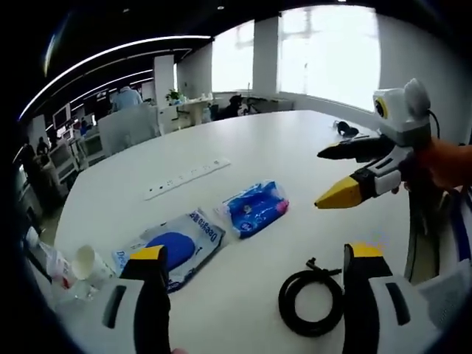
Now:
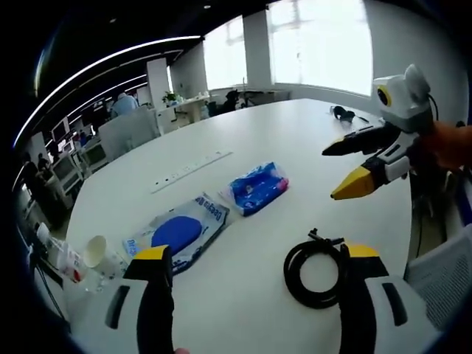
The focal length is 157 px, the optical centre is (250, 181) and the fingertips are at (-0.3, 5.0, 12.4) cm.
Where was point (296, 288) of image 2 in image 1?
[290, 318]
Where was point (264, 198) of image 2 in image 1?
[262, 221]
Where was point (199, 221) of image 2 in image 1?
[192, 240]
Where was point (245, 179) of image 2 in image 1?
[243, 198]
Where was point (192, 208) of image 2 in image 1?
[185, 224]
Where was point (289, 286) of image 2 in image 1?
[283, 316]
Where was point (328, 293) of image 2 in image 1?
[322, 322]
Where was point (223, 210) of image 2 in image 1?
[218, 232]
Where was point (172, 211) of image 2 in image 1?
[165, 225]
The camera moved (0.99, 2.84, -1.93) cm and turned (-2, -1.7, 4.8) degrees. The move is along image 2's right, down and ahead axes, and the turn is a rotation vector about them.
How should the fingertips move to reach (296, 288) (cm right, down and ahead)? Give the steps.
Match in image 1: (290, 318)
Lens distortion: too large to triangulate
Estimated depth ≈ 17.0 cm
Right of the camera ≈ 6.2 cm
Down from the camera ≈ 14.5 cm
From the fingertips = (right, down, depth) − fingertips = (6.2, 14.5, 17.0) − (-0.3, 5.0, 12.4) = (6.5, 9.5, 4.6) cm
Would closing now pinch that exact spot? no
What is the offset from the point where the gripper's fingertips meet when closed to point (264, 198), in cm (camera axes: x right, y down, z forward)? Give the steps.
Match in image 1: (262, 221)
Lens distortion: small
With the camera's turn undone = (262, 221) rotated by (2, 1.7, -4.8) degrees = (270, 214)
Parallax in y = 214 − 198 = 16 px
Pixels from centre = 214 − 181 = 33 px
Depth = (focal length × move down − pixels from centre × move ahead) / parallax = (157 × 2.84 − 33 × (-1.93)) / 16 = (445.88 − (-63.69)) / 16 = 509.57 / 16 = 31.8 cm
Right of the camera = (x − centre x) × depth / focal length = (264 − 250) × 31.8 / 157 = 2.8 cm
Down from the camera = (y − centre y) × depth / focal length = (198 − 181) × 31.8 / 157 = 3.4 cm
From the fingertips = (right, down, depth) − fingertips = (2.8, 3.4, 31.8) − (-0.3, 5.0, 12.4) = (3.1, -1.6, 19.4) cm
Would closing now pinch that exact spot? no
